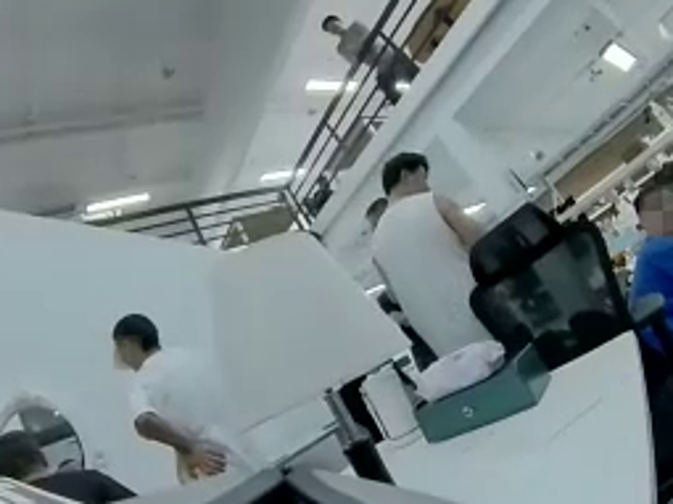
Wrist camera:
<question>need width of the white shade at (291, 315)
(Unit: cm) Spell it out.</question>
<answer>Fifteen centimetres.</answer>
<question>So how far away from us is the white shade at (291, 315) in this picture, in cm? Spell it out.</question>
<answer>Thirty-five centimetres.</answer>
